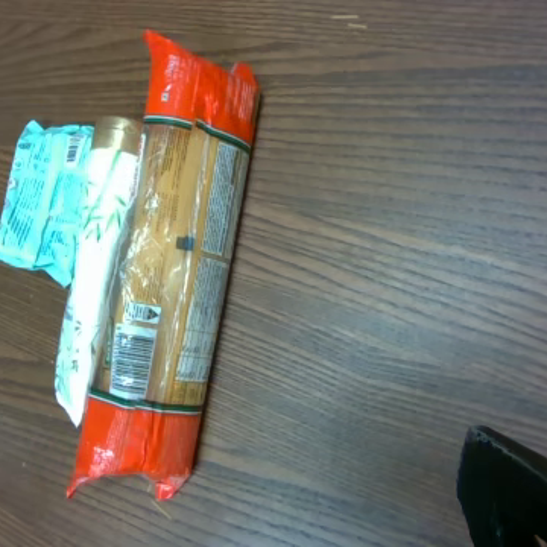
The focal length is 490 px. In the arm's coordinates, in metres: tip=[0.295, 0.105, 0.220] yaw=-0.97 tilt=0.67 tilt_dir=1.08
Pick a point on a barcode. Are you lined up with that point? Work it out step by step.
Barcode: at (132, 356)
Spot straight below the gripper: (345, 381)
Offset right in the image ~ -0.122 m
Offset up in the image ~ 0.015 m
Image right, in the arm's axes = (cos(yaw), sin(yaw)) = (cos(-0.97), sin(-0.97)) = (0.565, -0.825)
Image up, in the arm's axes = (-sin(yaw), cos(yaw)) = (0.825, 0.565)
Move = offset right * image right + offset up * image up = -0.122 * (0.565, -0.825) + 0.015 * (0.825, 0.565) = (-0.057, 0.109) m
Goal = tip + move = (0.295, 0.105) + (-0.057, 0.109) = (0.238, 0.214) m
Length of the move = sqrt((-0.057)**2 + 0.109**2) = 0.123 m
Lined up (within 0.02 m)? 0.123 >= 0.02, so no
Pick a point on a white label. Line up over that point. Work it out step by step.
White label: at (213, 268)
Spot straight below the gripper: (345, 381)
Offset right in the image ~ -0.082 m
Offset up in the image ~ 0.073 m
Image right, in the arm's axes = (cos(yaw), sin(yaw)) = (cos(-0.97), sin(-0.97)) = (0.565, -0.825)
Image up, in the arm's axes = (-sin(yaw), cos(yaw)) = (0.825, 0.565)
Move = offset right * image right + offset up * image up = -0.082 * (0.565, -0.825) + 0.073 * (0.825, 0.565) = (0.014, 0.109) m
Goal = tip + move = (0.295, 0.105) + (0.014, 0.109) = (0.309, 0.214) m
Length of the move = sqrt(0.014**2 + 0.109**2) = 0.110 m
Lined up before moving (within 0.02 m)? 0.110 >= 0.02, so no
